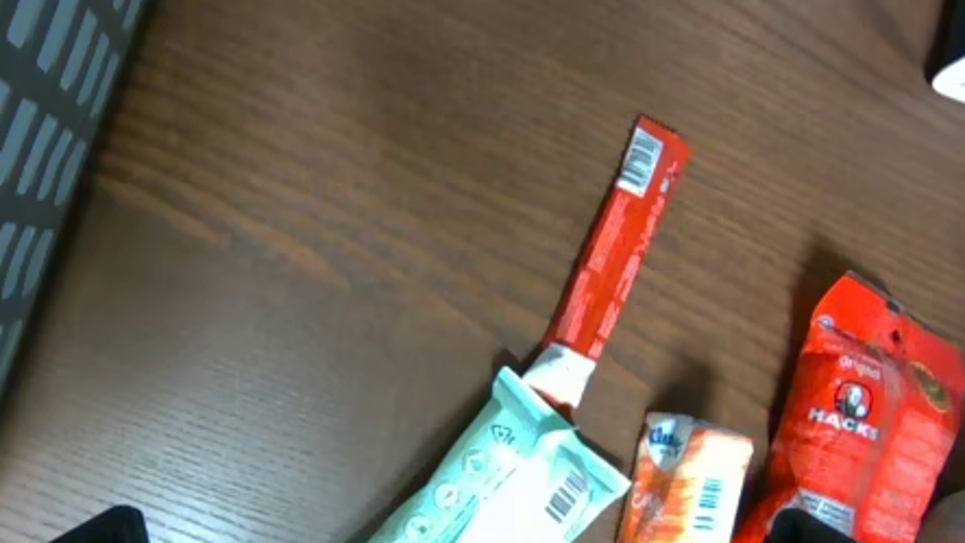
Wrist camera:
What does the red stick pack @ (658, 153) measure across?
2.8 cm
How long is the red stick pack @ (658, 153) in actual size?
14.8 cm
